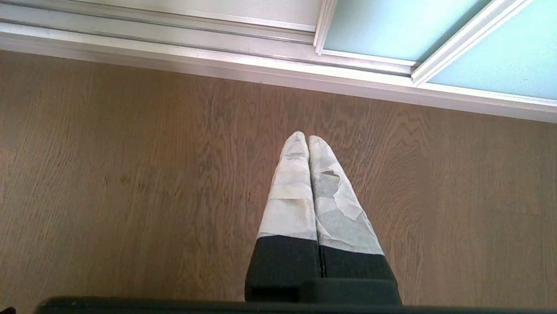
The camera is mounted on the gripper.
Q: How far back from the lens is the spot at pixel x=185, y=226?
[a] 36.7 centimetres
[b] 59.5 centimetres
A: [b]
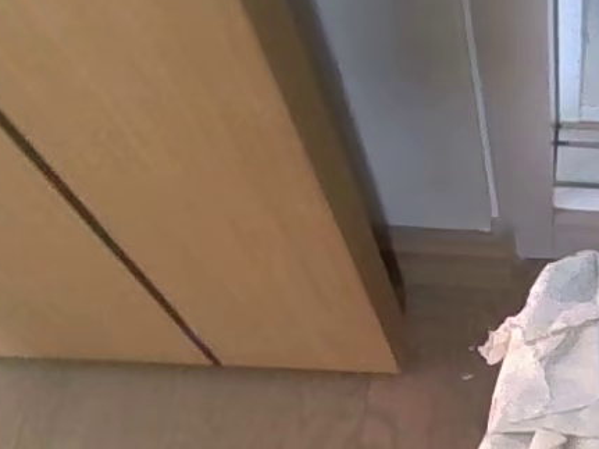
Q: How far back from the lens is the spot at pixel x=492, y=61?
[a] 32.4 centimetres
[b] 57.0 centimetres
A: [b]
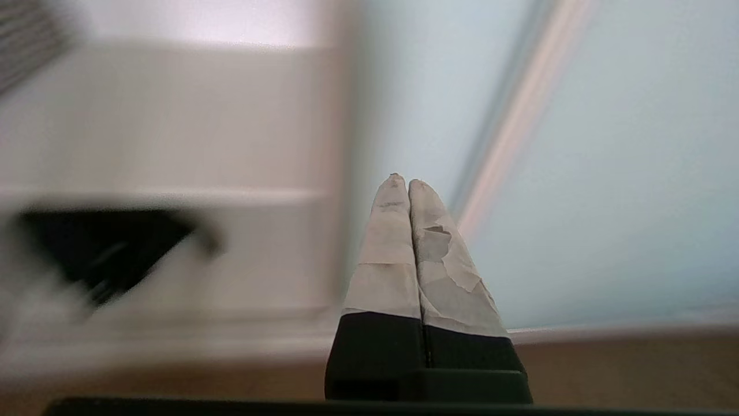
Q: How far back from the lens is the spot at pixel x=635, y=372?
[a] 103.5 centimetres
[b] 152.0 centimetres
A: [a]
